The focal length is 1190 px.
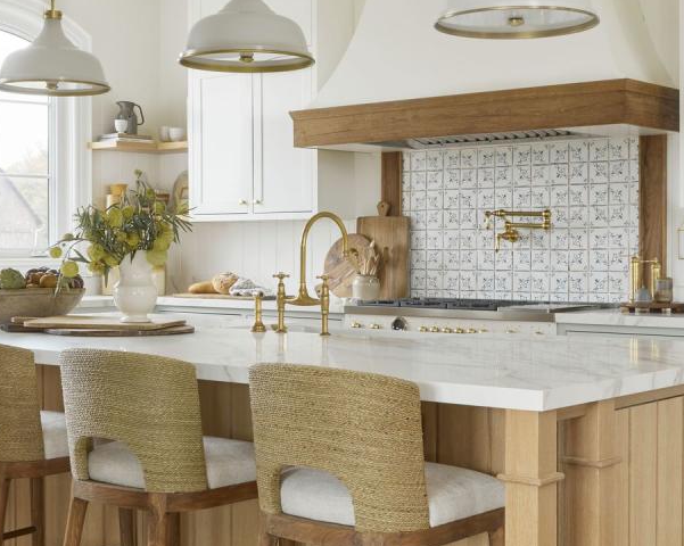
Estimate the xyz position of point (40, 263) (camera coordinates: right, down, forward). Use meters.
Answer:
(-1.70, -0.05, 6.63)

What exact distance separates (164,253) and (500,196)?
2.57 m

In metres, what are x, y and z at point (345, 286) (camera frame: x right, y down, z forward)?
(0.02, 0.07, 6.32)

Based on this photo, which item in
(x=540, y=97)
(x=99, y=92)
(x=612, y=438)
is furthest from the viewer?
(x=540, y=97)

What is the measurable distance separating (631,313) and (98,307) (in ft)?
8.76

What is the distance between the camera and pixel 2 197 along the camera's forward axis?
254 inches

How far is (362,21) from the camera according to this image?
19.3 feet

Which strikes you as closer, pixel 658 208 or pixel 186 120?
pixel 658 208

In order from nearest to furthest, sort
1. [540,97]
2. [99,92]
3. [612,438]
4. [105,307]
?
[612,438] < [99,92] < [540,97] < [105,307]

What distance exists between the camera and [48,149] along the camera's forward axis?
22.0 ft

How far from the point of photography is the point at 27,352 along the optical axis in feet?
9.69

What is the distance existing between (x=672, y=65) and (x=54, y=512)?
3325 mm

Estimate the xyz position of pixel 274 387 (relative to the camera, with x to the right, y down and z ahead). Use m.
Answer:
(-0.14, 0.23, 2.41)

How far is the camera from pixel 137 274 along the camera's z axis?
3825 mm

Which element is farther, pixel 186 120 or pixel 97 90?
pixel 186 120

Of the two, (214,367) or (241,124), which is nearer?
(214,367)

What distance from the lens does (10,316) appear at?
3.95 metres

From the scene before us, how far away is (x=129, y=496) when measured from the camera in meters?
2.69

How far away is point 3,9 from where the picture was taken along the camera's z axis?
248 inches

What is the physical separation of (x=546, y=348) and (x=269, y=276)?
12.1ft

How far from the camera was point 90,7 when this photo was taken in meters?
6.77

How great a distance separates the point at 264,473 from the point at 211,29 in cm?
157

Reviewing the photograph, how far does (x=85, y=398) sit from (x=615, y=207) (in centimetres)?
344
